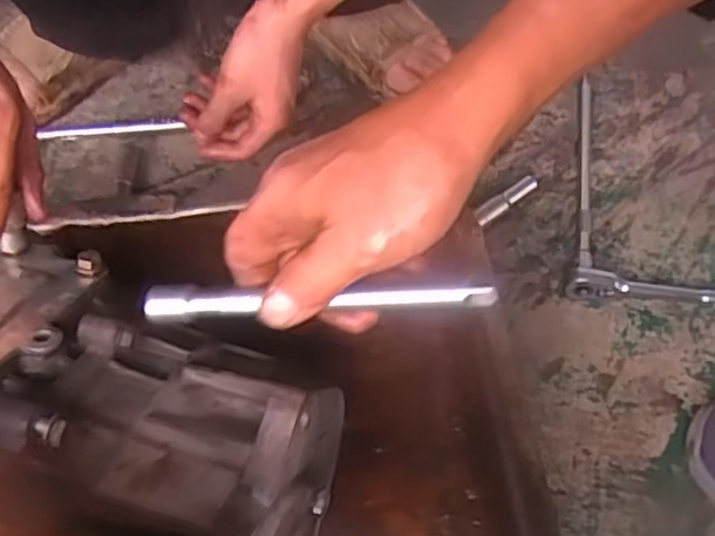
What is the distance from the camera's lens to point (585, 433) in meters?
0.528

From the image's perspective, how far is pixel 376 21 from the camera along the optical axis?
69.1cm

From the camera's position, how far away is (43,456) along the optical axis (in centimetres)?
33.9

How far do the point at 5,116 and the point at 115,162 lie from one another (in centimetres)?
28.4

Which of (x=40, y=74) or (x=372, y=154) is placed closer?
(x=372, y=154)

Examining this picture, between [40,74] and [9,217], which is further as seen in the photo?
[40,74]

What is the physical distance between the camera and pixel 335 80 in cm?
73.8

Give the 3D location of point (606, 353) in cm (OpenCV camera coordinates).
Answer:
(19.6, 6.7, 56.3)

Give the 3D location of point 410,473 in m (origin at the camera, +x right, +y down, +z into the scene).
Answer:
(0.038, 0.144, 0.506)

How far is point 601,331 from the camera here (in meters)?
0.575

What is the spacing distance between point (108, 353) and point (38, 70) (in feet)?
1.360

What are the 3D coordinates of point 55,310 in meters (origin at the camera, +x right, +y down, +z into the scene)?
(-0.166, 0.023, 0.405)

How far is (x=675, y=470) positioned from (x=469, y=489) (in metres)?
0.152

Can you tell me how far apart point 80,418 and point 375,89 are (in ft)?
1.489

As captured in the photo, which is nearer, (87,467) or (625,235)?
(87,467)

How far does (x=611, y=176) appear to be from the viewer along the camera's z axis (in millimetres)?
666

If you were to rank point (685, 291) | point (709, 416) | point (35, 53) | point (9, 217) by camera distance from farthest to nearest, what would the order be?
point (35, 53)
point (685, 291)
point (709, 416)
point (9, 217)

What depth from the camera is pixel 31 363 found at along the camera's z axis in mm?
384

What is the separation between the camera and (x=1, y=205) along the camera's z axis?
0.409 meters

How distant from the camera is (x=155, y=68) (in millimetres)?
745

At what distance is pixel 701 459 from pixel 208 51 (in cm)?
59.4

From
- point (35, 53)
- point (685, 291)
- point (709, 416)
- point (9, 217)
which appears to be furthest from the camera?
point (35, 53)

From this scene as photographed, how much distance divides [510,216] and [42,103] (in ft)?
1.523
